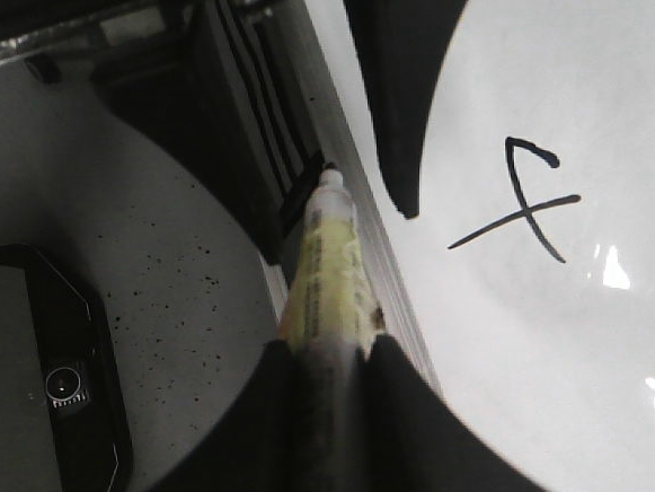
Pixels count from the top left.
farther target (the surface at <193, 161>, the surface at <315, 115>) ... The surface at <315, 115>
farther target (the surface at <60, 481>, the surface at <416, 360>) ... The surface at <60, 481>
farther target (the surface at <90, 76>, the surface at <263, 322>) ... The surface at <263, 322>
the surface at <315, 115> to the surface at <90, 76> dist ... 22 centimetres
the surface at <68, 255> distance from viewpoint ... 108 centimetres
